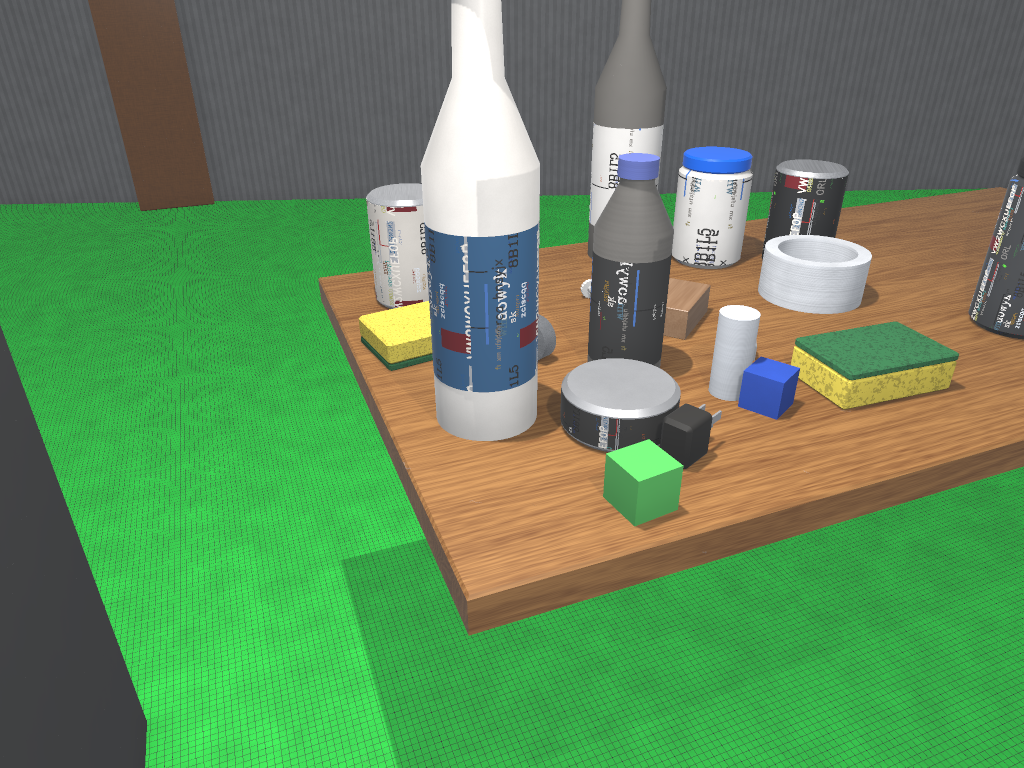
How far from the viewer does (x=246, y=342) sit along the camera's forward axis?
2087mm

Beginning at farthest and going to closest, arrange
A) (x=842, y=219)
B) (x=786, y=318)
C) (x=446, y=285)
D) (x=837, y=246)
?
(x=842, y=219)
(x=837, y=246)
(x=786, y=318)
(x=446, y=285)

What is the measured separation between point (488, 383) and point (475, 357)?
22 millimetres

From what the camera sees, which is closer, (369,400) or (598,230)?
(598,230)

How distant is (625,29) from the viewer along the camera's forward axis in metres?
0.76

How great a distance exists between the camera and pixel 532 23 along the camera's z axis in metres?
3.12

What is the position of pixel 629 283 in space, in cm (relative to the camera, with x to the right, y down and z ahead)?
(8.8, -7.6, 55.6)

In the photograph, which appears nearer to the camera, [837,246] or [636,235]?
[636,235]

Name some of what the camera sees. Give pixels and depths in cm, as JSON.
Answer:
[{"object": "can", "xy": [806, 199], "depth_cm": 78.1}, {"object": "block", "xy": [685, 307], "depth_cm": 66.7}]

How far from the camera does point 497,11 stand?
16.66 inches

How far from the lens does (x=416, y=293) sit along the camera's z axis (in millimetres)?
724

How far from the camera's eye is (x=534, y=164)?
0.46 metres

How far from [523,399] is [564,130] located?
3046 millimetres

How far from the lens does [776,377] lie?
0.54 m

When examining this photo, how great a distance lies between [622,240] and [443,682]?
781 millimetres

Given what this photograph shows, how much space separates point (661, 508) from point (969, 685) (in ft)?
3.00

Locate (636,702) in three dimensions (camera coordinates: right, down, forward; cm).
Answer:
(17.6, 45.0, 104.5)

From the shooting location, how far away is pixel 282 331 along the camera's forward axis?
7.058 feet
